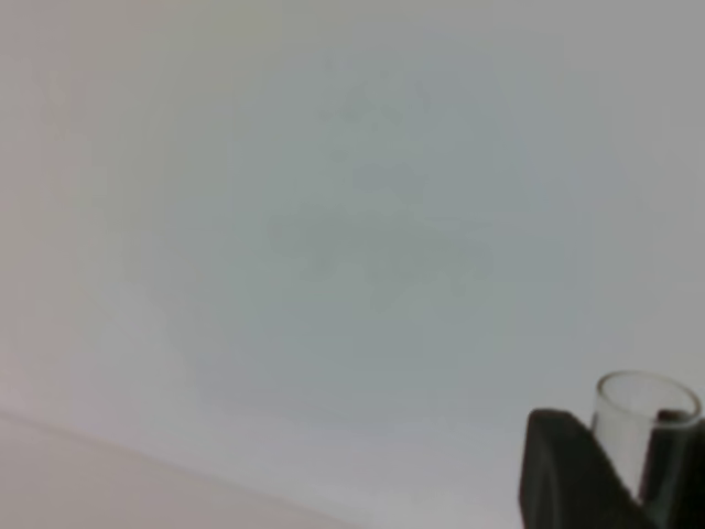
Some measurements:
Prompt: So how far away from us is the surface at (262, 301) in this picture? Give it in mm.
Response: The z-distance from the camera to the surface at (262, 301) is 347 mm.

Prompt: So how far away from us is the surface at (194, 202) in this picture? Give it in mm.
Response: The z-distance from the camera to the surface at (194, 202) is 336 mm.

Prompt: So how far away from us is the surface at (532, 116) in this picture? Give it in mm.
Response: The z-distance from the camera to the surface at (532, 116) is 285 mm.

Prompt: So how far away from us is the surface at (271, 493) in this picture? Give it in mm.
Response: The z-distance from the camera to the surface at (271, 493) is 382 mm.

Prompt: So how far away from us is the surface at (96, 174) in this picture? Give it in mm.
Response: The z-distance from the camera to the surface at (96, 174) is 345 mm.

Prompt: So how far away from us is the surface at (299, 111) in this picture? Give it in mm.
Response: The z-distance from the camera to the surface at (299, 111) is 308 mm.

